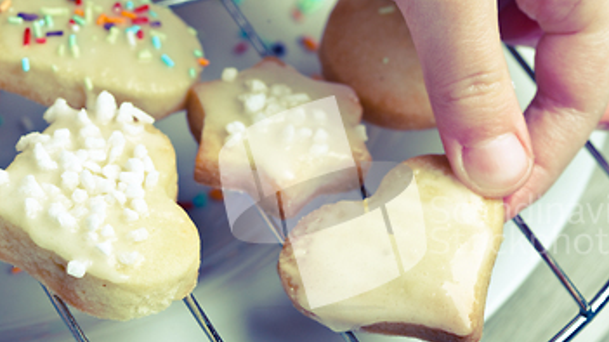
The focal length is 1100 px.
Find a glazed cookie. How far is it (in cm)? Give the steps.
Position in the image: (399, 257)
Edge pixels: (281, 280), (500, 238)
Span in pixels = sqrt((500 - 281)**2 + (280 - 238)**2) = 223 px
True span ~ 4.9 cm
Distance from the camera = focal length * true span / span in pixels = 1100 * 4.9 / 223 = 24.2 cm
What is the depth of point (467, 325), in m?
0.239
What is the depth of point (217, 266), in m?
0.263
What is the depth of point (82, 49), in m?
0.262
